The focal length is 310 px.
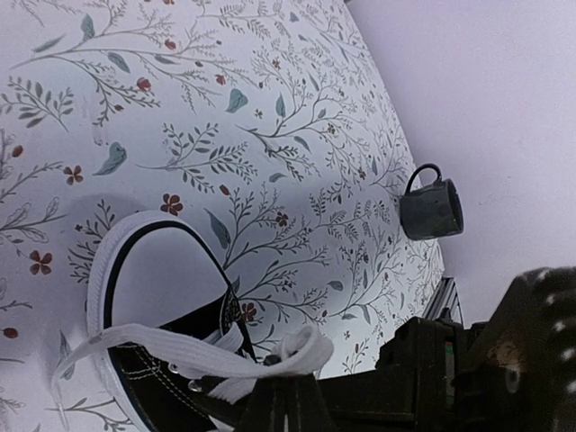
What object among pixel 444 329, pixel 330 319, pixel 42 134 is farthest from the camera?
pixel 330 319

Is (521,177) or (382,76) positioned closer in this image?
(521,177)

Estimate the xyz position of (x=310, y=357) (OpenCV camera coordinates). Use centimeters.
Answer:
(0.8, 4.8, 9.3)

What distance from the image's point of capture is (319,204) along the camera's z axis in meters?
0.313

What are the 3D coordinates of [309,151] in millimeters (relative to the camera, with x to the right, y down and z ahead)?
(25, -64, 324)

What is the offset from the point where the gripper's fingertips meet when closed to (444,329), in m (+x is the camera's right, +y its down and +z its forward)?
(0.068, -0.001, 0.019)

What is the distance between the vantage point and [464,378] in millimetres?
96

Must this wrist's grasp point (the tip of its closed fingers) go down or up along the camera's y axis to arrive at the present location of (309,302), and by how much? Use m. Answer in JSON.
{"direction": "down", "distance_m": 0.030}

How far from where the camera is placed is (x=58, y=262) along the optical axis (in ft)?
0.439

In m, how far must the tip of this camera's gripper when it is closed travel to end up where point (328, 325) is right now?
0.201

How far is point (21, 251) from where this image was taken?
119mm

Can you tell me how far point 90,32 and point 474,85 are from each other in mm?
655

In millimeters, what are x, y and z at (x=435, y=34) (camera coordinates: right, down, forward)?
(325, -385, 536)

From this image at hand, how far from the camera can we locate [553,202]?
467 millimetres

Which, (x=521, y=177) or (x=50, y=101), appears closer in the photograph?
(x=50, y=101)

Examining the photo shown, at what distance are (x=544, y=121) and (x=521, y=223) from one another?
0.728 ft

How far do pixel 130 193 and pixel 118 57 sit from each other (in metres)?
0.105

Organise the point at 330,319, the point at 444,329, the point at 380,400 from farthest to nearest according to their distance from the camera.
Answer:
the point at 330,319 > the point at 444,329 > the point at 380,400

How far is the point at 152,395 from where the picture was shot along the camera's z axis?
127 millimetres

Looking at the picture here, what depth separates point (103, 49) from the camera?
0.570 feet

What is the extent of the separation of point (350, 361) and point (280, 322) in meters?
0.113

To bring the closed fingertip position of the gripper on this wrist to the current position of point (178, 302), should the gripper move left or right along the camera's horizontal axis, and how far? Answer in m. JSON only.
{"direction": "left", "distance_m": 0.052}

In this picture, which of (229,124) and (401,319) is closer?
(229,124)

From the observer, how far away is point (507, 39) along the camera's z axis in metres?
0.443

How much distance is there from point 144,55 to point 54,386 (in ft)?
0.758

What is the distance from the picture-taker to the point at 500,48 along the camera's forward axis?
0.458 meters

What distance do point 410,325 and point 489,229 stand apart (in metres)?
0.604
